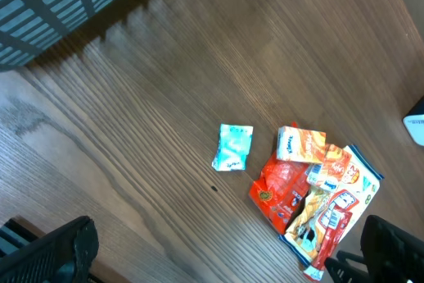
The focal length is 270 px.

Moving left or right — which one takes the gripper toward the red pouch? right
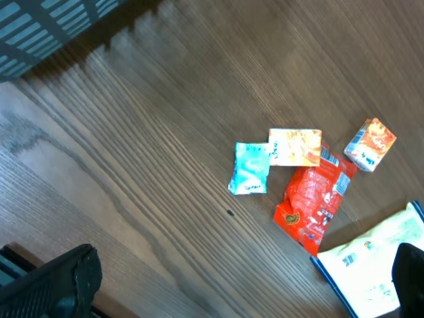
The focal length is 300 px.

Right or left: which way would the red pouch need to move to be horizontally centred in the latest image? left
